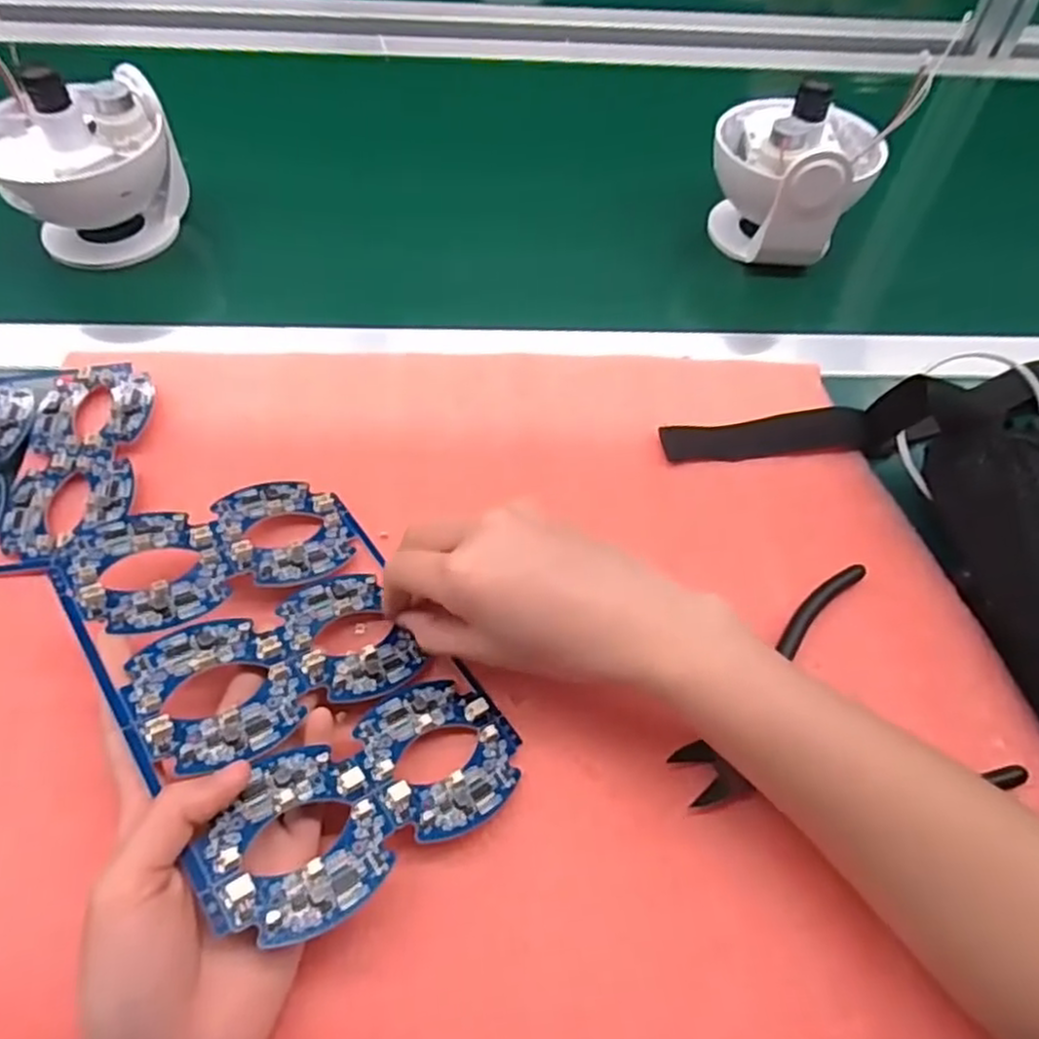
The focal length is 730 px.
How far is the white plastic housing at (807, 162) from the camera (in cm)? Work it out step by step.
Edge pixels: (802, 82), (801, 267)
Physical span ≈ 13.7 cm
Span in pixels = √((802 − 801)² + (267 − 82)²) = 185 px
Distance from the camera = focal length × physical span ÷ span in pixels = 730 × 13.7 ÷ 185 = 54.1 cm
